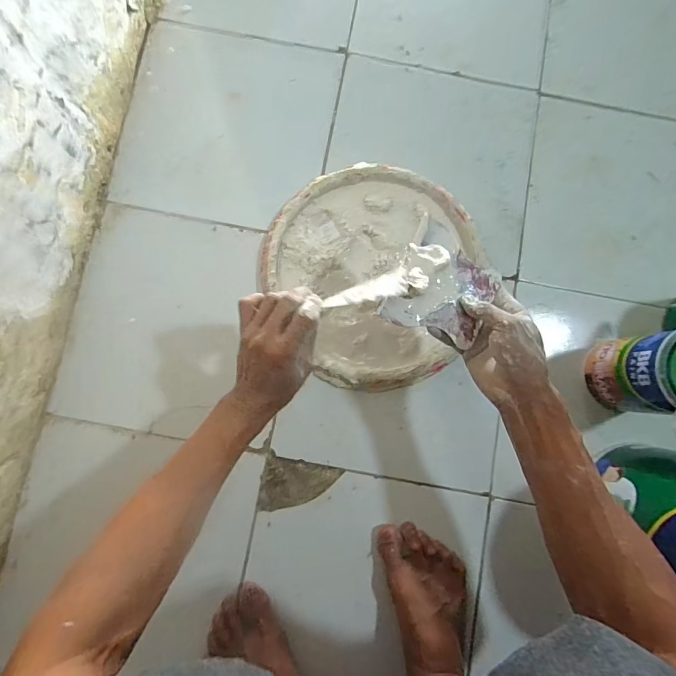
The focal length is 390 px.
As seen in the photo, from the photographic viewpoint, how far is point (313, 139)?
57.6cm

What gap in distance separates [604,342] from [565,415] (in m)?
0.277

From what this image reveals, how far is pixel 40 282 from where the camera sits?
475 mm

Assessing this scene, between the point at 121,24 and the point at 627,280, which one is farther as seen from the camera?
the point at 627,280

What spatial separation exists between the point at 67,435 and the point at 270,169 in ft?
1.489

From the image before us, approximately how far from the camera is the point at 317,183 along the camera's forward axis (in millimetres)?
547

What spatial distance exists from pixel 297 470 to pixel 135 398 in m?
0.240

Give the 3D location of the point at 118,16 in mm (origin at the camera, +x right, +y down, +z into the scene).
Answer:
(-293, -429, 525)

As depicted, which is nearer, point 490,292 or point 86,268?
point 490,292

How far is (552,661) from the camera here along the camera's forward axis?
20.2 centimetres

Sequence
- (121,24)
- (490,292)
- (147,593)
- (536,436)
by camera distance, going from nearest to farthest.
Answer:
(147,593), (536,436), (490,292), (121,24)

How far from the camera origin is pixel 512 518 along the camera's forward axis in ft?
1.651

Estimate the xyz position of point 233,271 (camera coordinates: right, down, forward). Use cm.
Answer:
(-14.8, -9.4, 55.8)

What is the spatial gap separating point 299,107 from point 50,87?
300 mm

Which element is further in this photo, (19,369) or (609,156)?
(609,156)

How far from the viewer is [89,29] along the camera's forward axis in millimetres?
478

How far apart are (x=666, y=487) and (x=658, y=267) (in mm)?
340

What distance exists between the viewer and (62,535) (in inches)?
19.49

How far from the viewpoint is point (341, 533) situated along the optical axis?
503mm

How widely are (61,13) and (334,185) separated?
1.148ft

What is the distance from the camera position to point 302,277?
1.785 feet

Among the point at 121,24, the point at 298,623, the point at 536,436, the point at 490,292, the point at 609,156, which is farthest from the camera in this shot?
the point at 609,156

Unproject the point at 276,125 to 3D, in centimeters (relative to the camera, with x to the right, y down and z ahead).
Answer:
(-9.0, -30.9, 57.3)
